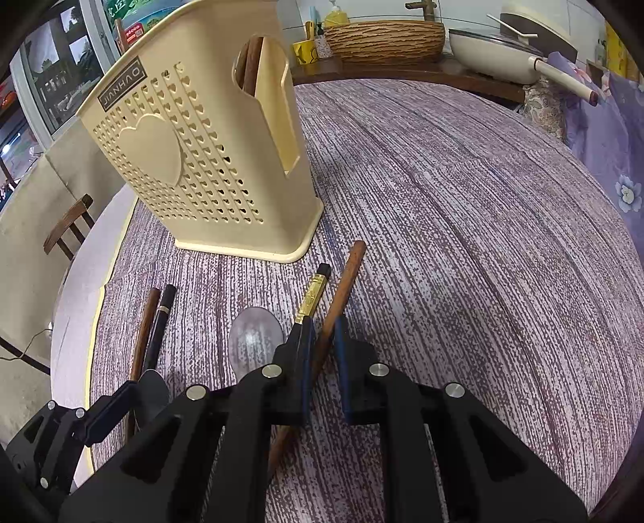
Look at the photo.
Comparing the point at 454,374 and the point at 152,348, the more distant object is the point at 152,348.
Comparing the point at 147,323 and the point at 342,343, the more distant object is the point at 147,323.
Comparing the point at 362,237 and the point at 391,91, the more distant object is the point at 391,91.
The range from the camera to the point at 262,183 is 11.4cm.
